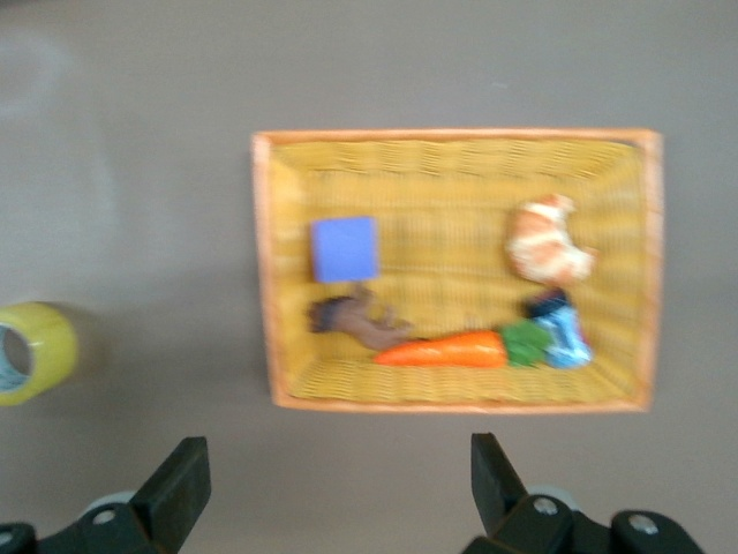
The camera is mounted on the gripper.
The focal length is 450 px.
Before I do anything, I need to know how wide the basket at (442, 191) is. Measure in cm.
28.4 cm.
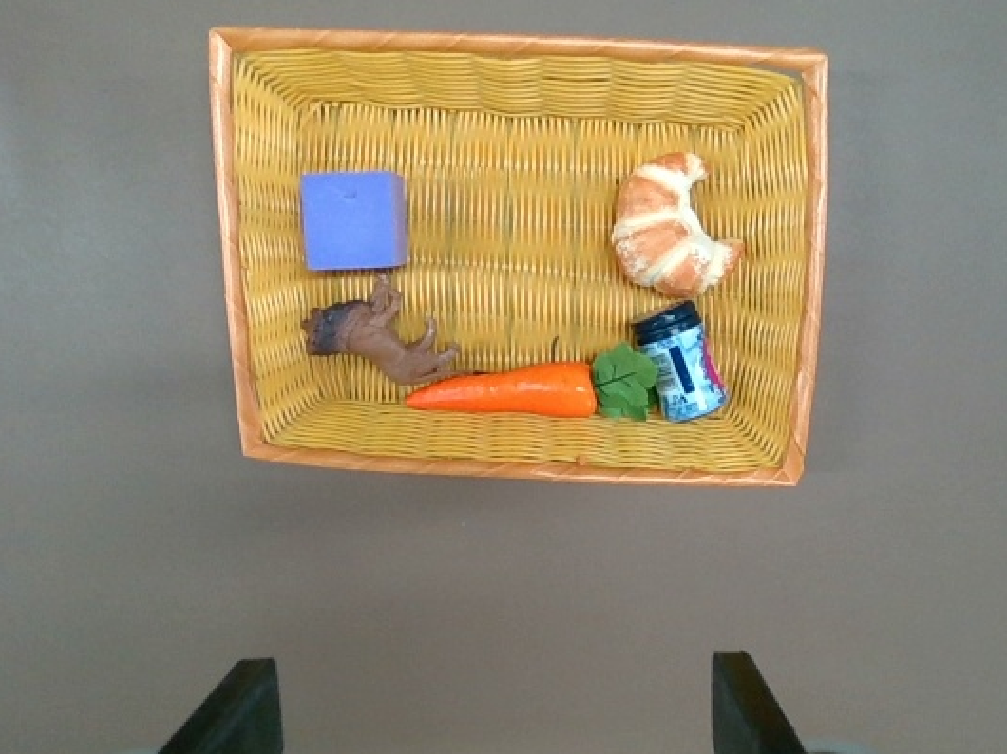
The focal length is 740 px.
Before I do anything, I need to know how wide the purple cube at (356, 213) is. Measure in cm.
6.7 cm.
